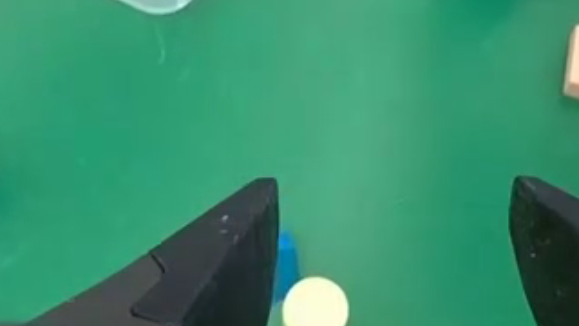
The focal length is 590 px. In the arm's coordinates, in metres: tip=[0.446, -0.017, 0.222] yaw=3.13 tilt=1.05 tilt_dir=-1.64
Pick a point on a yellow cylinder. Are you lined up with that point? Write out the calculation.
Yellow cylinder: pixel (317, 308)
Spot straight below the gripper: below the image
Gap right in the image ≈ -0.004 m
Gap up in the image ≈ 0.043 m
Image right, in the arm's axes = (cos(yaw), sin(yaw)) = (cos(3.13), sin(3.13)) = (-1.000, 0.012)
Image up, in the arm's axes = (-sin(yaw), cos(yaw)) = (-0.012, -1.000)
Move = gap right · image right + gap up · image up = -0.004 · (-1.000, 0.012) + 0.043 · (-0.012, -1.000) = (0.003, -0.043) m
Target = tip + move = (0.446, -0.017) + (0.003, -0.043) = (0.449, -0.060) m
Length of the move = √(0.003² + (-0.043)²) = 0.043 m
Lined up (within 0.02 m)? 0.043 ≥ 0.02, so no
